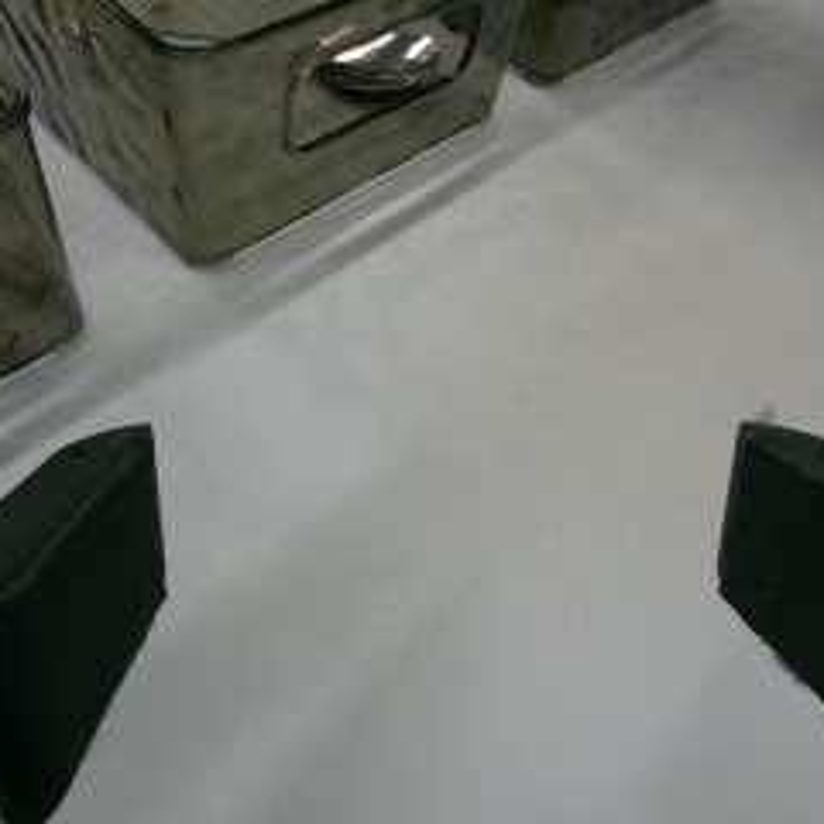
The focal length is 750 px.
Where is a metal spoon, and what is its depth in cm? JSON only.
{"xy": [386, 63], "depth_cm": 29.2}
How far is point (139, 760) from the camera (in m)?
0.164
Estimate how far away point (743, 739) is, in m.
0.184
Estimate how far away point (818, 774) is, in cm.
18.2
